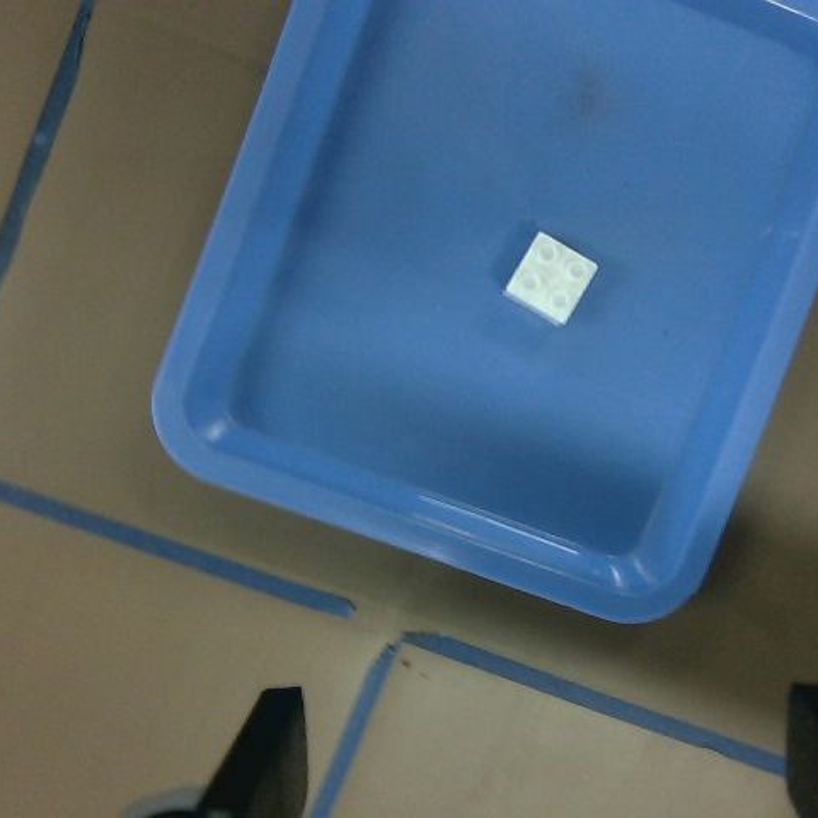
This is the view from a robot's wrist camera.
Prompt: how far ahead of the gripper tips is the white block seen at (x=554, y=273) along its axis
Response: Around 0.235m forward.

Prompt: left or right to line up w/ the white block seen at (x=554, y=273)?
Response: The answer is right.

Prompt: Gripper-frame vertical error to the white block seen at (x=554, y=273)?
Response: 0.101m up relative to the gripper axis.

